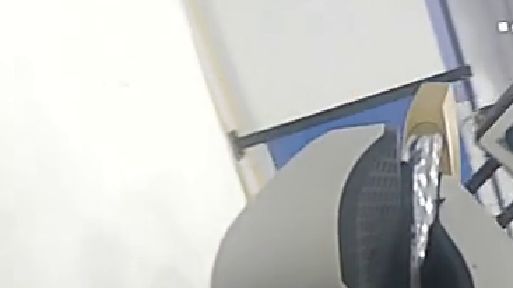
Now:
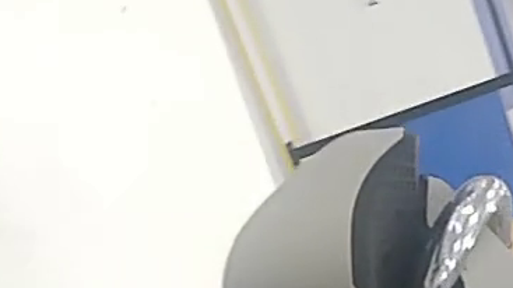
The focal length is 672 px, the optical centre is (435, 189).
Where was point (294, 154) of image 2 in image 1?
[239, 143]
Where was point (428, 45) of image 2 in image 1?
[376, 37]
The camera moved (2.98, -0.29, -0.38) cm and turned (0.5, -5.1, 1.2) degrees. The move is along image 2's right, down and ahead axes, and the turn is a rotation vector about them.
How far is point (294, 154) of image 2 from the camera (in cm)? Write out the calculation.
Same point in image 1: (239, 143)
Lens distortion: small
Corrected for the turn = (239, 143) rotated by (-0.5, 5.1, -1.2) degrees = (302, 153)
Disparity in x = 302 − 294 = 8 px, too small to triangulate
Estimated depth ≈ 322.1 cm
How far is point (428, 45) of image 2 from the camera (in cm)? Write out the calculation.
Same point in image 1: (376, 37)
Lens distortion: small
Corrected for the turn = (376, 37) rotated by (-0.5, 5.1, -1.2) degrees = (433, 44)
Disparity in x = 433 − 428 = 5 px, too small to triangulate
Estimated depth ≈ 301.5 cm
